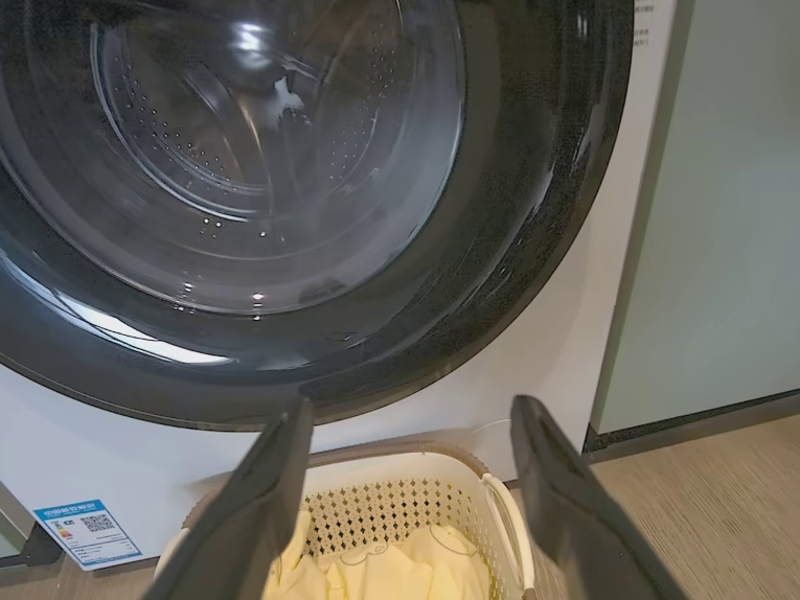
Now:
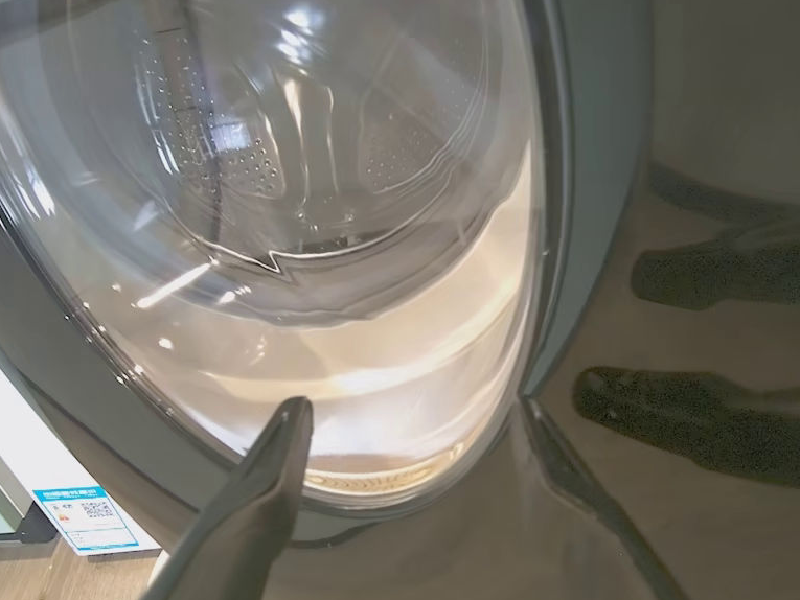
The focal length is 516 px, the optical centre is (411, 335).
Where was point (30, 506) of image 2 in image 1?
[33, 527]
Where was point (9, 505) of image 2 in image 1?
[12, 528]
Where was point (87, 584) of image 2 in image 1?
[95, 598]
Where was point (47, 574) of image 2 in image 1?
[56, 593]
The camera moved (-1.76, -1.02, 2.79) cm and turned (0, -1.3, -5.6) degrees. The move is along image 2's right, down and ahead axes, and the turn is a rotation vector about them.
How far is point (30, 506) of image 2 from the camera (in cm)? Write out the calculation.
Match in image 1: (33, 527)
Lens distortion: too large to triangulate
Depth ≈ 50.7 cm
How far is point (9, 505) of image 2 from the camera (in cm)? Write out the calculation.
Match in image 1: (12, 528)
Lens distortion: too large to triangulate
Depth ≈ 49.6 cm
